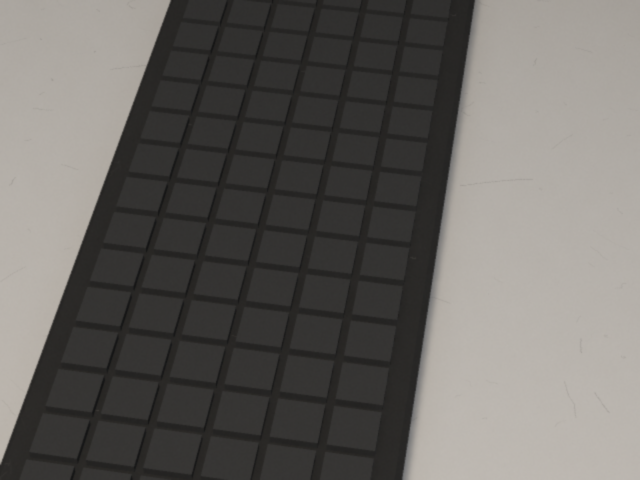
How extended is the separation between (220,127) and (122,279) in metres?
0.087

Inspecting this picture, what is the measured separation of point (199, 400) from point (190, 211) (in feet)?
0.292

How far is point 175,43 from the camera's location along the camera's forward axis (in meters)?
0.655

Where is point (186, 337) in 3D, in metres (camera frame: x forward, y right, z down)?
(0.547, -0.046, 0.034)

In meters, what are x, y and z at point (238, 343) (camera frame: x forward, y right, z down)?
(0.545, -0.028, 0.036)

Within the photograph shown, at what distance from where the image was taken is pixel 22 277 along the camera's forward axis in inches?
23.11

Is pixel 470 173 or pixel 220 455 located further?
pixel 470 173

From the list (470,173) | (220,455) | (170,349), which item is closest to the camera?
(220,455)

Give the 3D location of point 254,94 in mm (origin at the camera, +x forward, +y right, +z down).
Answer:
(633, -26, -59)

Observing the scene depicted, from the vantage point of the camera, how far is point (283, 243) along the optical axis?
1.892ft

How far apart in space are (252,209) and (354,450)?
11.5cm

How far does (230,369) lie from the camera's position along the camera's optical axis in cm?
53.6

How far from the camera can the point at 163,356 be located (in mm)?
539

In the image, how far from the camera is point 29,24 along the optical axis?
0.690 m

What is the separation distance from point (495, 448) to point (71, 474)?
14.3 centimetres

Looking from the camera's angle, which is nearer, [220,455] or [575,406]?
[220,455]

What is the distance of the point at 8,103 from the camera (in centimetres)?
65.4

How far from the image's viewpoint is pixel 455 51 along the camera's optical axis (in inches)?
25.88

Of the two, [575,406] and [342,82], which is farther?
[342,82]

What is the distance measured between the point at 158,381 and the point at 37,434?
45mm

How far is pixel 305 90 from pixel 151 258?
0.108 metres

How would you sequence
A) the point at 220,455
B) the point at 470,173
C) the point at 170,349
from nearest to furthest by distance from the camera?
the point at 220,455, the point at 170,349, the point at 470,173

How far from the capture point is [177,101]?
63.0 cm
